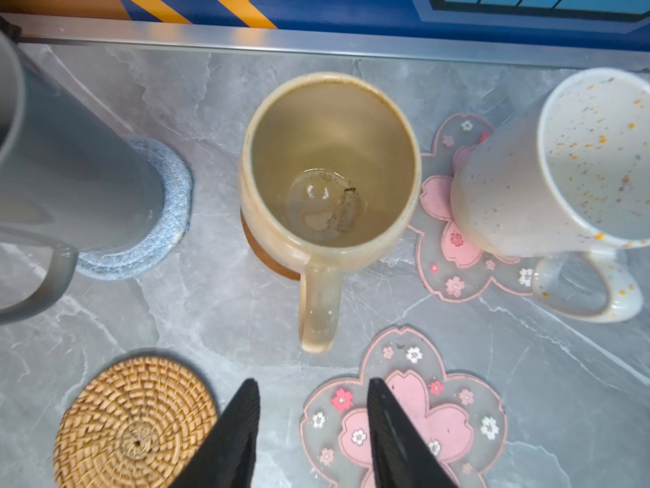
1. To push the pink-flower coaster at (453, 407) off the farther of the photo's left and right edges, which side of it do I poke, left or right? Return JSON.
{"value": "right"}
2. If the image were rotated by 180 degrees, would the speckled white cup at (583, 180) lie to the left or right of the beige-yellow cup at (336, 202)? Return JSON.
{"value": "left"}
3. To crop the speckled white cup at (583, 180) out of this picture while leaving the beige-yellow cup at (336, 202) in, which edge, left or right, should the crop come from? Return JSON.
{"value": "right"}
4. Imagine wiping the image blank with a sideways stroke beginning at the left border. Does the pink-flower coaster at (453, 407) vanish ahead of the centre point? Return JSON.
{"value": "no"}
